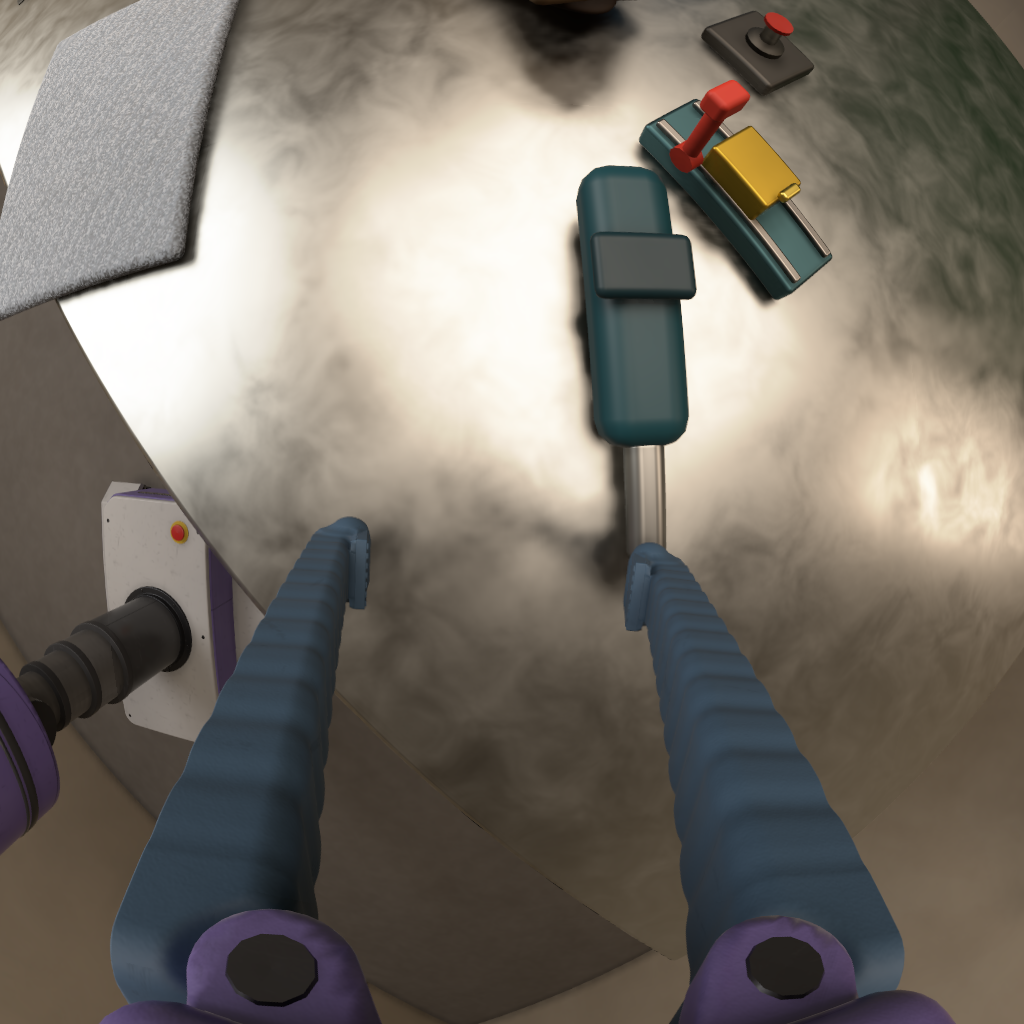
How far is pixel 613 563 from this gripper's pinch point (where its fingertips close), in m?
0.09

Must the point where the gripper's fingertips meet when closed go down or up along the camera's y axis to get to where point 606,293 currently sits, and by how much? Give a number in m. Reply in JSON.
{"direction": "up", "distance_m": 0.152}

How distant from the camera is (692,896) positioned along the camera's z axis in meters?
0.08

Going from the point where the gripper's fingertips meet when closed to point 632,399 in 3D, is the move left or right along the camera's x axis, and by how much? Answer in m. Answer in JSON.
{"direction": "right", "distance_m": 0.075}

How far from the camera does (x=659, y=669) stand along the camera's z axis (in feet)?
0.60

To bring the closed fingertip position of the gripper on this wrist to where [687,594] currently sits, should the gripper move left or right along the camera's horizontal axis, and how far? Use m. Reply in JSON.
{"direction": "right", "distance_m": 0.084}

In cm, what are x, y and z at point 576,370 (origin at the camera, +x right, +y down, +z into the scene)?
(4.3, -9.3, 33.3)

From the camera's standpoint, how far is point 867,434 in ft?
1.13

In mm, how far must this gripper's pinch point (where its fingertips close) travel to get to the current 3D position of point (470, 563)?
50

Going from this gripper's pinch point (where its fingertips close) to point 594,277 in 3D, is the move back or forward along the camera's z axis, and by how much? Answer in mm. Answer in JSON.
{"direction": "back", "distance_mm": 39}

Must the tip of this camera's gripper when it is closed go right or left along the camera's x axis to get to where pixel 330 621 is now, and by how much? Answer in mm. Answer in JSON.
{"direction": "left", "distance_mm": 49}

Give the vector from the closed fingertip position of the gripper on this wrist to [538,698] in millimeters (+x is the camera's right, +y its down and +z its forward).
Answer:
(27, 101, 60)

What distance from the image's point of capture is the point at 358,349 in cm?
32.7

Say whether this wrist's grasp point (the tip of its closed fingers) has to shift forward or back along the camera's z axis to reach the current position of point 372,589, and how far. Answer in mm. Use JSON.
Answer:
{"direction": "forward", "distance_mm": 46}

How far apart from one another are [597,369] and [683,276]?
0.07 metres

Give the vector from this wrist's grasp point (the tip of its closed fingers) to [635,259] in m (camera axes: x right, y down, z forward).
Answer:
(0.075, -0.172, -0.045)

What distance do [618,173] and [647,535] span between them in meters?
0.22

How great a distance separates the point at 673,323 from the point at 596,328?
45mm

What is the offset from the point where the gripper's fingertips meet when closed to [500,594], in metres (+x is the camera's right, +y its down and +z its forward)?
(0.000, 0.021, 0.049)

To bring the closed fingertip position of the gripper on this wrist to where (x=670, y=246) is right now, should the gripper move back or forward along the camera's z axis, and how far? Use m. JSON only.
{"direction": "back", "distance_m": 0.046}
